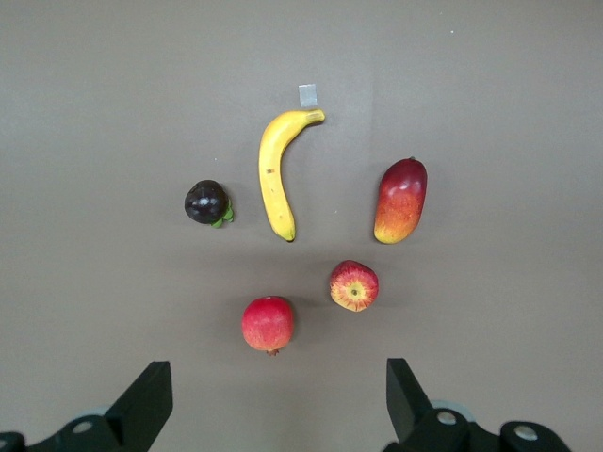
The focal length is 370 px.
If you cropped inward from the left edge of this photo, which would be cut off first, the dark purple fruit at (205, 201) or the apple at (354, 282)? the dark purple fruit
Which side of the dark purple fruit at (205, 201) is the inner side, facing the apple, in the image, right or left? right
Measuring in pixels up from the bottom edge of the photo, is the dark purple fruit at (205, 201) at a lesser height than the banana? yes
